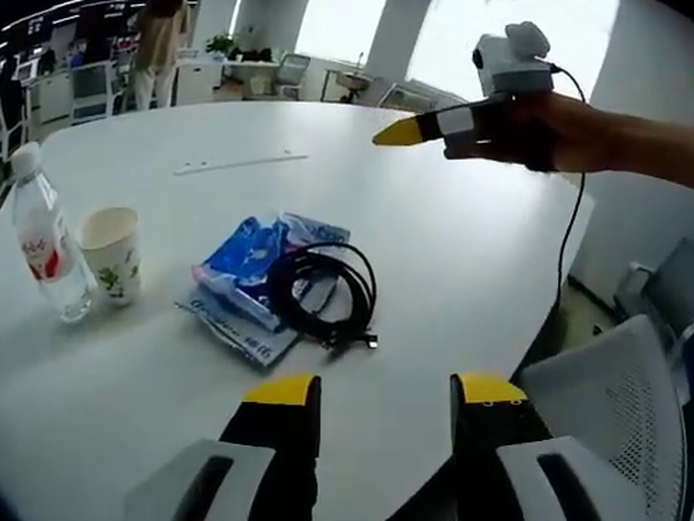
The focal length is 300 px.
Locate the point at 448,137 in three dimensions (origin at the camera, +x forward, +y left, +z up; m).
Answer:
(0.242, -0.091, 0.112)

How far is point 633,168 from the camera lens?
0.16m

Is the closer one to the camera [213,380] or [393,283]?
[213,380]

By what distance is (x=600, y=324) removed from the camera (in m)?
1.54

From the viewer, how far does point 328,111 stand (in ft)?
3.46

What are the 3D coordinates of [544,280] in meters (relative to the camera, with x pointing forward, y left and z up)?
(0.428, -0.340, -0.039)

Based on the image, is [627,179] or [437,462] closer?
[437,462]

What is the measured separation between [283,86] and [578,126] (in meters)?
3.08

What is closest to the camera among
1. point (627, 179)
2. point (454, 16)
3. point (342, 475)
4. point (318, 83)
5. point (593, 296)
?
point (342, 475)

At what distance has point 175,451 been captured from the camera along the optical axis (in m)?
0.16

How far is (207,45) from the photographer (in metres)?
2.53

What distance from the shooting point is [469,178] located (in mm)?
766

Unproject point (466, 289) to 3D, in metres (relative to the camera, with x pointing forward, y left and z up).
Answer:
(0.372, -0.159, -0.040)

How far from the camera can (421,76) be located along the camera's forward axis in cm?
242.3

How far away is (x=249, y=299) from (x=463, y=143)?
0.24 metres

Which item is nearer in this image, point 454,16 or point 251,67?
point 454,16

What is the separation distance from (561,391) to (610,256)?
2.25 metres

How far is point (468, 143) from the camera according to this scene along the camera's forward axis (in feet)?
0.81

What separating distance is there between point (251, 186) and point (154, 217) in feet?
0.57

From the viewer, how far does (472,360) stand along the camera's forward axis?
278 millimetres

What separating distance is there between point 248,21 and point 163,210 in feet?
21.46

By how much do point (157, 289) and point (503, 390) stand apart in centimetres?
31.4

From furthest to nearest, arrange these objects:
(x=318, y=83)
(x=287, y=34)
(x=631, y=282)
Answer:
(x=287, y=34) > (x=318, y=83) > (x=631, y=282)
